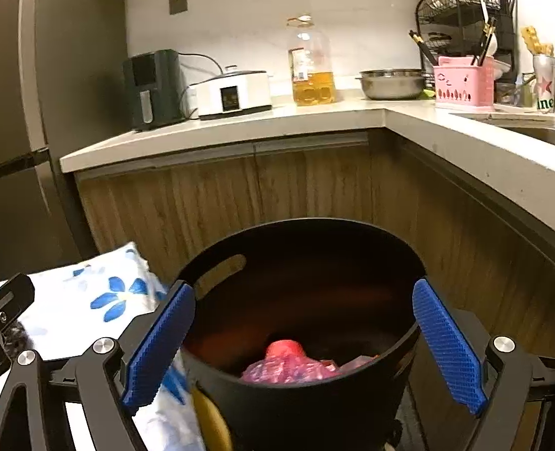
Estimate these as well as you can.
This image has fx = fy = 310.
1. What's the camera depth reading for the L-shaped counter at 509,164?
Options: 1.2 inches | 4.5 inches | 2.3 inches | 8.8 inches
8.8 inches
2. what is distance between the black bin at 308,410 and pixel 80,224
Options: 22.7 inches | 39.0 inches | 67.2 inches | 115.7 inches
39.0 inches
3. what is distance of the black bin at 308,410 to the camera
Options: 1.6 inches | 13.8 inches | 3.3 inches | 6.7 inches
6.7 inches
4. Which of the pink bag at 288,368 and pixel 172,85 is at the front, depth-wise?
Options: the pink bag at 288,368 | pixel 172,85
the pink bag at 288,368
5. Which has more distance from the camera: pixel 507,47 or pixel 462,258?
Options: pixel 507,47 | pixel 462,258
pixel 507,47
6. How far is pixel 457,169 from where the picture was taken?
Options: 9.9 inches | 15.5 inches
15.5 inches
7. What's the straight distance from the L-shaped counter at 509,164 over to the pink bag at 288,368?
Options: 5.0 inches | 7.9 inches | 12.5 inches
12.5 inches
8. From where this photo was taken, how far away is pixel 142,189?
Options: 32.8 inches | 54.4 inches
32.8 inches
